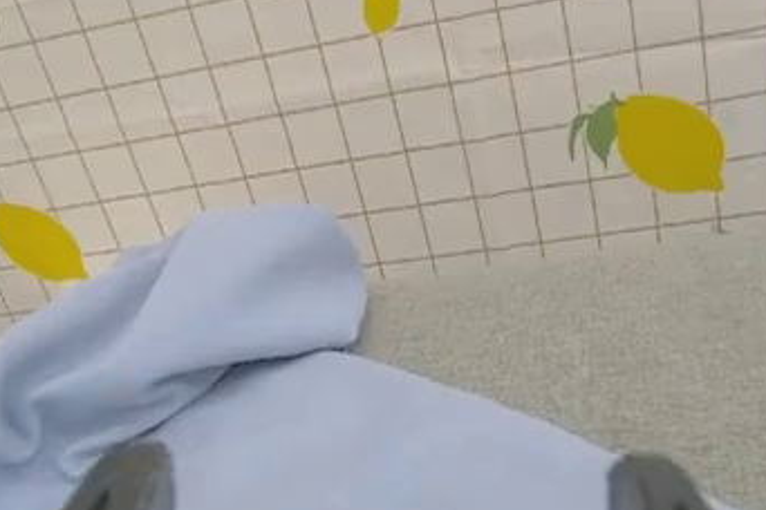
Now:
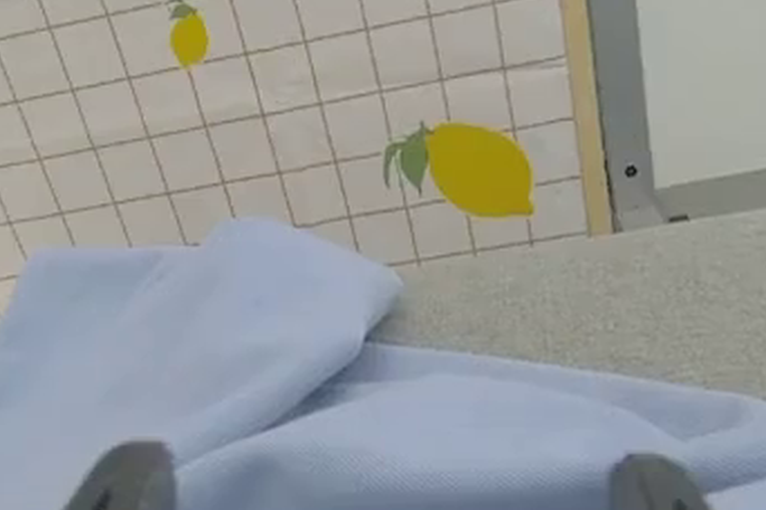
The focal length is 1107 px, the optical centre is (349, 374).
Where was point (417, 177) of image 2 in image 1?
[604, 150]
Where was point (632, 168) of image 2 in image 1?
out of view
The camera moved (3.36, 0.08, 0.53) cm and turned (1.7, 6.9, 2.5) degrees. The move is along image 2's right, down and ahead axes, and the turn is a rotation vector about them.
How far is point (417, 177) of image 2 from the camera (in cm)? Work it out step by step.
Same point in image 1: (604, 150)
Lens distortion: small
Corrected for the turn = (604, 150) rotated by (-1.7, -6.9, -2.5) degrees = (457, 180)
Disparity in x = 457 − 417 = 40 px
Pixels from centre = 457 − 349 = 108 px
Depth = (focal length × move right − pixels from centre × move ahead) / disparity = (1107 × 3.36 − 108 × 0.53) / 40 = (3719.52 − 57.24) / 40 = 3662.28 / 40 = 91.6 cm
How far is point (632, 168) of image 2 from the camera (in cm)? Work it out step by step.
Same point in image 1: out of view, so can't triangulate
Depth by eye ≈ 106.0 cm
